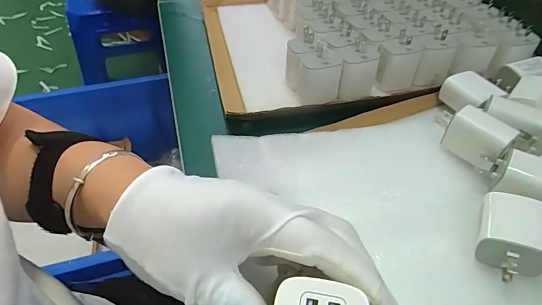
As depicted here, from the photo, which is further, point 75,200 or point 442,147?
point 442,147

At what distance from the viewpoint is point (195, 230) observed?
18.0 centimetres

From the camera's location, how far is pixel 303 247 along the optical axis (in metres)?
0.176

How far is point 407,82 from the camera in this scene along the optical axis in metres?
0.424

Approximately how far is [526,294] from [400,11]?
0.329 metres

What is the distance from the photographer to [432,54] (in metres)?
0.403

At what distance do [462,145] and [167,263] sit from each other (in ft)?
0.872

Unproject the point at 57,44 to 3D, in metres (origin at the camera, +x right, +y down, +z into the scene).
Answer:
(-1.315, -0.662, 2.378)

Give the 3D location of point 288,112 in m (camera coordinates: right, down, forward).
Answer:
(0.018, -0.041, 0.394)

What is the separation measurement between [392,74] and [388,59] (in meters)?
0.021

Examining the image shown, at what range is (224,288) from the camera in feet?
0.584

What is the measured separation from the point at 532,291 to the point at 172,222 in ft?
0.752

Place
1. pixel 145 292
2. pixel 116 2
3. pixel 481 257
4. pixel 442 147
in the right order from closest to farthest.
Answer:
pixel 481 257, pixel 442 147, pixel 145 292, pixel 116 2

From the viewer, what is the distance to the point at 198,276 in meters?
0.175

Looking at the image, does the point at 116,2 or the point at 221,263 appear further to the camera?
the point at 116,2

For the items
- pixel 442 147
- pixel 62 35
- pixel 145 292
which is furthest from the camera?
pixel 62 35

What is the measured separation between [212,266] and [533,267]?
210 millimetres

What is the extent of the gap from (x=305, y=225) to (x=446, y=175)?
0.191 metres

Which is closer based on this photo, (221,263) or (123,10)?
(221,263)

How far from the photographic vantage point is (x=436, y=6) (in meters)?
0.457

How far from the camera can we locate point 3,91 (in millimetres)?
256

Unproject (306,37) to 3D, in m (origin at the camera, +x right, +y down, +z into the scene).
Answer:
(0.038, -0.120, 0.404)

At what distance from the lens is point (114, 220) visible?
19.2cm
